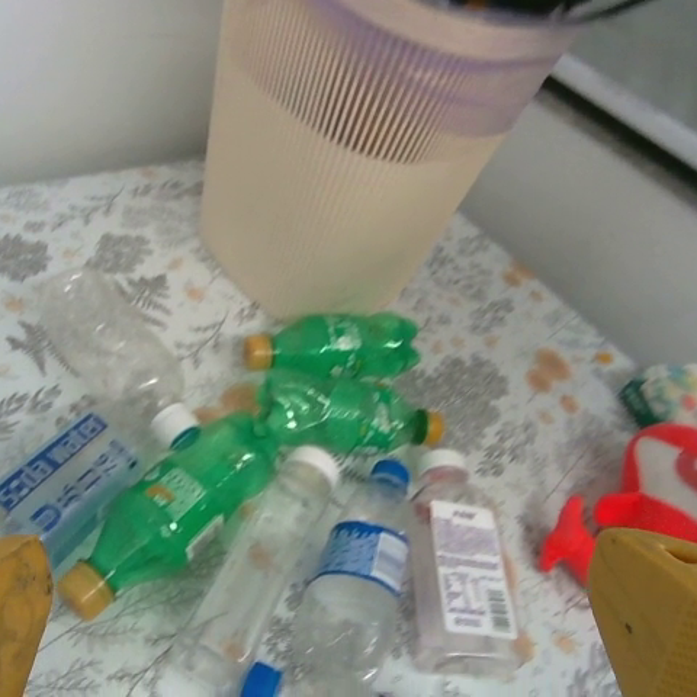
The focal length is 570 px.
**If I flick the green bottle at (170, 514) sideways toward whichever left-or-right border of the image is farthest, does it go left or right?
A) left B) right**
B

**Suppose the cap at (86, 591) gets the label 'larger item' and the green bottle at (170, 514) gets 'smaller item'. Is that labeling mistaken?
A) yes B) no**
A

